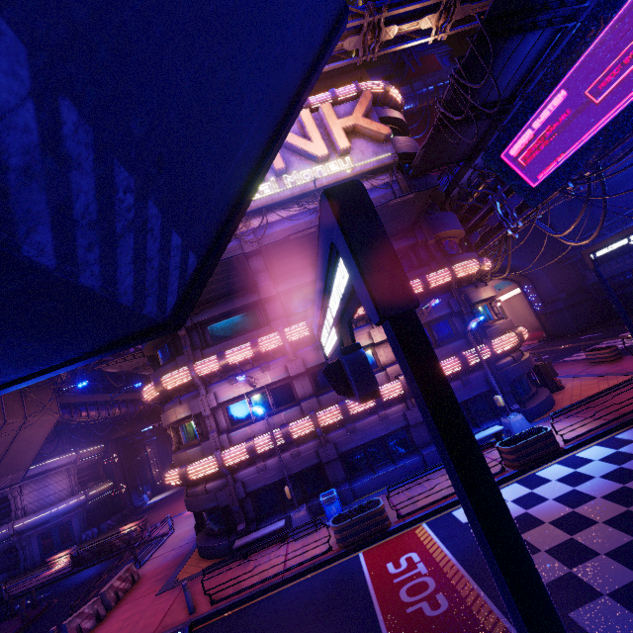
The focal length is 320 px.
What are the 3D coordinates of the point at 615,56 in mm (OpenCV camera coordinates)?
(11181, -9703, 11828)

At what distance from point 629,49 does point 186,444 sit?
2566 cm

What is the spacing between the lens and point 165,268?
287 centimetres

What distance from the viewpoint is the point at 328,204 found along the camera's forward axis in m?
2.12

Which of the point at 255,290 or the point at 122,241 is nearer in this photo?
the point at 122,241

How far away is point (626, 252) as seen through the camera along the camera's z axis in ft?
117

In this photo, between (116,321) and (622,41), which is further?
(622,41)

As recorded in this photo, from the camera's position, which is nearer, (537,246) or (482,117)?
(482,117)

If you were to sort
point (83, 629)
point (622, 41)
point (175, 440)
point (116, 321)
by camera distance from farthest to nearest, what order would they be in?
point (175, 440) → point (83, 629) → point (622, 41) → point (116, 321)

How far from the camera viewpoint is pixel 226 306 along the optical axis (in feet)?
59.3

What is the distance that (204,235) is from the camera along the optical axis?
328cm

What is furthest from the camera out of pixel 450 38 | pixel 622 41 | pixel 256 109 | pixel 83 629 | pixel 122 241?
pixel 450 38

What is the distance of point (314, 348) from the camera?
57.8ft

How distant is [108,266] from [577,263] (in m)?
53.3

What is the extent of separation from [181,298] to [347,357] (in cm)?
212

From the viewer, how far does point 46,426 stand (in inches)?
880

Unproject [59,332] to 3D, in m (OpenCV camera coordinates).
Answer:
(-2.13, 0.14, 2.63)

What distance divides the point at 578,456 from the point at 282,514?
13233mm

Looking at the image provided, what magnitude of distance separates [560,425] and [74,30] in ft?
65.1

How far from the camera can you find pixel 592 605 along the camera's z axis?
21.4 ft

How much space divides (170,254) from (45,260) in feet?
3.70

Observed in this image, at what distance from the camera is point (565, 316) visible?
4112cm

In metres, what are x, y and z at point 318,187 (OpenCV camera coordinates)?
(0.15, -7.67, 18.80)
